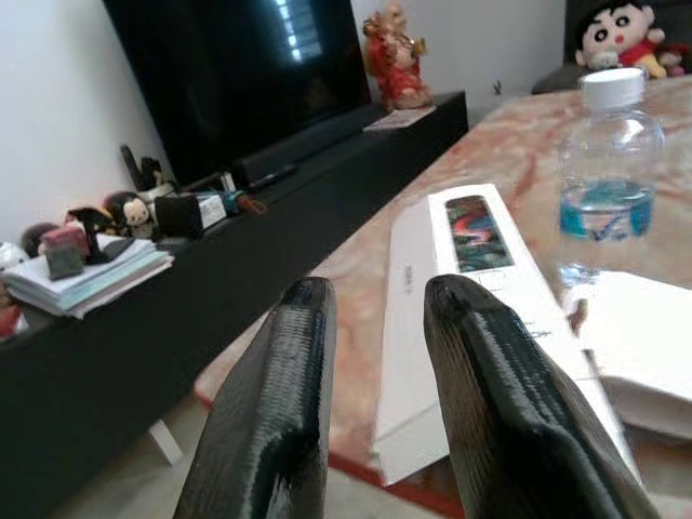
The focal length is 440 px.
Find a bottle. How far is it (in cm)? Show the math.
Pixel: (611, 151)
Opposite edges: (609, 269), (613, 69)
Size in the image = sqrt((613 - 609)^2 + (269 - 69)^2) = 200 px
Real size: about 11.7 cm
Depth = focal length * real size / size in the image = 440 * 11.7 / 200 = 25.7 cm
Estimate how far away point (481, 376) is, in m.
0.064
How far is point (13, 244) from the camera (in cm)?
108.7
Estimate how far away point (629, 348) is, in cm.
20.3
